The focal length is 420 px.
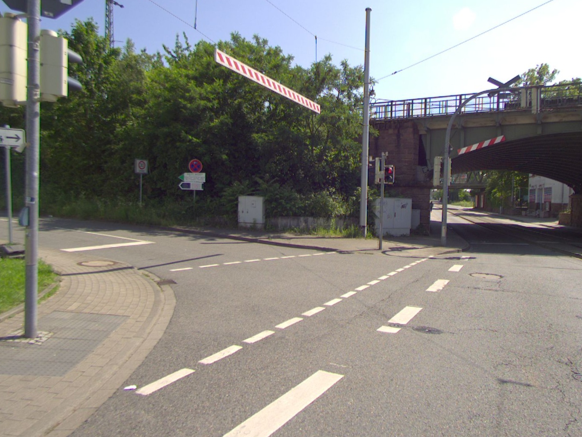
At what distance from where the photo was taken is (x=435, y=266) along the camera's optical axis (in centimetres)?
1077

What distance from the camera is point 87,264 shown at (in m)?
8.66

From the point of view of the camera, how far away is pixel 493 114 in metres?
19.2

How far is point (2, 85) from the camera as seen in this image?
4438 mm

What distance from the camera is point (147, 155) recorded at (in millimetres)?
21808

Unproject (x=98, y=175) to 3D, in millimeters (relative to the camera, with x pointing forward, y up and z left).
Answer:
(24315, 2352, 10815)

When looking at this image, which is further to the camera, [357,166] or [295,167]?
[357,166]

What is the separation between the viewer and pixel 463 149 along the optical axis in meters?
20.5

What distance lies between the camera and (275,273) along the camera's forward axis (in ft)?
29.1

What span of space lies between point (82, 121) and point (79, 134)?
0.73m

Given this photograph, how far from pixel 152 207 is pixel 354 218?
9.25 m

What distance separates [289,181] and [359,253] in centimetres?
716

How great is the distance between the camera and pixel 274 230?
17361 mm

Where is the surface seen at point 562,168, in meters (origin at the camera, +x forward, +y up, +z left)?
(31.92, 3.75, -21.42)

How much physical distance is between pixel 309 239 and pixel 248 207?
343cm

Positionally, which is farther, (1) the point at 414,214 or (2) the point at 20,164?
(2) the point at 20,164

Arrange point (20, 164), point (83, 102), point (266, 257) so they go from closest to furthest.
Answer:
1. point (266, 257)
2. point (83, 102)
3. point (20, 164)

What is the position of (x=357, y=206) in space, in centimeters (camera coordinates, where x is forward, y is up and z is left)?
(1918, 53, -308)

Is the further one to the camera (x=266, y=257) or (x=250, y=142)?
(x=250, y=142)

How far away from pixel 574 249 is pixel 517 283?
846cm

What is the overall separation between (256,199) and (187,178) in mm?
3993

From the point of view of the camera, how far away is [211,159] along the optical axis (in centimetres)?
2026

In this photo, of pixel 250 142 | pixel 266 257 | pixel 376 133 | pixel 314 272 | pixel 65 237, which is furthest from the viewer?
pixel 250 142
